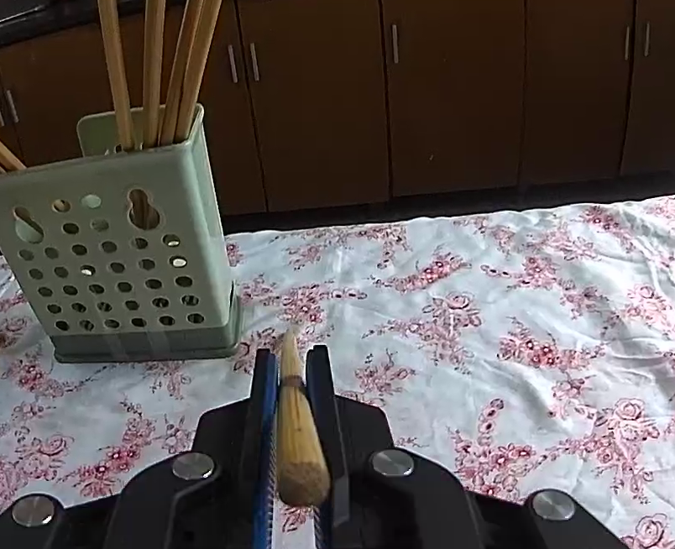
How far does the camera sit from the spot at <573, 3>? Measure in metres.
1.204 m
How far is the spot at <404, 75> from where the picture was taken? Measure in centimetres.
132.9 cm
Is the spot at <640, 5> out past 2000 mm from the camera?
No
